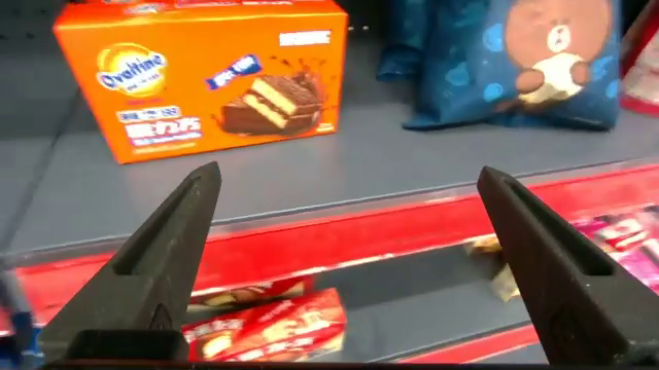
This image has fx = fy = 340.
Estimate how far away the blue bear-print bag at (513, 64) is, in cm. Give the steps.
Physical span ≈ 15.5 cm
Edge pixels: (425, 64), (618, 65)
Span in the image = √((618 - 425)² + (65 - 64)²) = 193 px
Distance = focal length × physical span / span in the image = 340 × 15.5 / 193 = 27.3 cm
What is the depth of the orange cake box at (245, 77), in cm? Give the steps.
Physical span ≈ 17.3 cm
Edge pixels: (80, 83), (342, 75)
Span in the image = √((342 - 80)² + (83 - 75)²) = 262 px
Distance = focal length × physical span / span in the image = 340 × 17.3 / 262 = 22.5 cm
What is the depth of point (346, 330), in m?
0.568
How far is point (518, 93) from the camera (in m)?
0.272
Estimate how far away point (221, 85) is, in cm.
23.4
